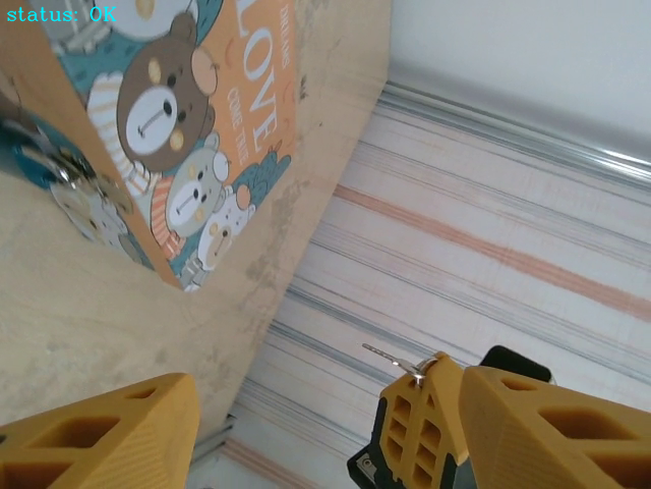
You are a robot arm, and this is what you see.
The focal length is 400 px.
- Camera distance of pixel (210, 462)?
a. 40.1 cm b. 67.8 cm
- b. 67.8 cm
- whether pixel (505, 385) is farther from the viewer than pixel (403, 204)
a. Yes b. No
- b. No
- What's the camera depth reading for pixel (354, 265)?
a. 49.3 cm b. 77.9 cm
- b. 77.9 cm
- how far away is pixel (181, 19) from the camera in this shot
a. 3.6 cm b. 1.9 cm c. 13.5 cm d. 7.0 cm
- c. 13.5 cm
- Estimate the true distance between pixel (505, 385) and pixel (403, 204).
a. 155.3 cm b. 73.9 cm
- b. 73.9 cm
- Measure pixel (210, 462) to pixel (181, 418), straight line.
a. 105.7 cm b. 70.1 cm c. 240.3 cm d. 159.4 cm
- b. 70.1 cm
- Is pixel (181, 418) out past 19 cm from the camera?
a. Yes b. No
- b. No
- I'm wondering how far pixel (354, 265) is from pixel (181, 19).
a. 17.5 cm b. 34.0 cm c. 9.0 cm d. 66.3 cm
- d. 66.3 cm
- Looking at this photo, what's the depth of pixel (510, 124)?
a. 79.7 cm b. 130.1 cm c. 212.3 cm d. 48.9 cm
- a. 79.7 cm
